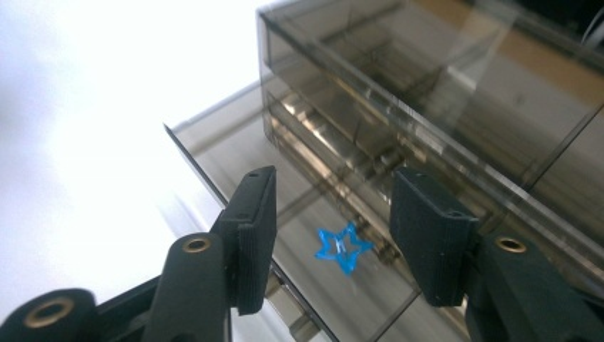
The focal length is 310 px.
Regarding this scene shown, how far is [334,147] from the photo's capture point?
0.178 meters

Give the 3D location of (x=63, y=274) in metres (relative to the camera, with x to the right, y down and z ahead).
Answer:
(-0.143, 0.062, 0.184)

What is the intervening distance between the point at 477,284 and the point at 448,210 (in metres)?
0.017

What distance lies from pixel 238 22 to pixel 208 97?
0.121 m

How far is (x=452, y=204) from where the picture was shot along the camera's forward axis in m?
0.074

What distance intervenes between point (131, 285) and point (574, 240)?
21.2 cm

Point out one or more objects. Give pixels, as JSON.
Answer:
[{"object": "small blue star", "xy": [344, 248]}]

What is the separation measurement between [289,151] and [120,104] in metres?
0.155

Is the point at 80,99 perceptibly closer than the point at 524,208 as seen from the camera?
No

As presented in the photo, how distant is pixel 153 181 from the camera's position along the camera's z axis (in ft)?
0.731

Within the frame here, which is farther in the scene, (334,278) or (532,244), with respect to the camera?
(334,278)

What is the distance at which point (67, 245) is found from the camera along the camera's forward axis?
19.4 cm

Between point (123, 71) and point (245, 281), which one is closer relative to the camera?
point (245, 281)

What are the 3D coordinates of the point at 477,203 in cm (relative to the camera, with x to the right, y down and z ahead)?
(6.5, 1.2, 11.4)

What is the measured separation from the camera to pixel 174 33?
12.71 inches

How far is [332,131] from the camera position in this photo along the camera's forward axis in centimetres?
17.0

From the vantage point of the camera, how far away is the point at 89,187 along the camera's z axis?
0.218 m

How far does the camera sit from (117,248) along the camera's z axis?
7.67 inches
